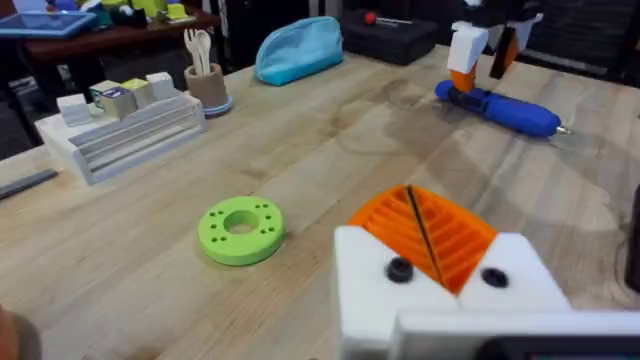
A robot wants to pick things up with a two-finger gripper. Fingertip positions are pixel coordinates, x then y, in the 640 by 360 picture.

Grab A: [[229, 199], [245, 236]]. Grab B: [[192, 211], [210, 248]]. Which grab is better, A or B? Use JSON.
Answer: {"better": "A", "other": "finger_hits_object"}

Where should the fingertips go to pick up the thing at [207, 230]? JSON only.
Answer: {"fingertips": [[244, 233], [292, 224]]}

